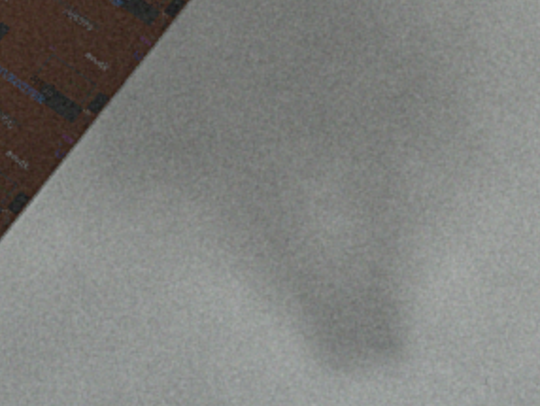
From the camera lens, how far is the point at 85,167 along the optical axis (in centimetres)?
20.9

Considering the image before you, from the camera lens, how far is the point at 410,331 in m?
0.178

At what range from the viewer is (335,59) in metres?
0.203

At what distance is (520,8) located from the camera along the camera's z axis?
0.646 ft

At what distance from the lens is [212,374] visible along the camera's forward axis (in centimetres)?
18.6

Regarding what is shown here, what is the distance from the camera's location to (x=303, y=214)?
7.59 inches

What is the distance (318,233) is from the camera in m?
0.191
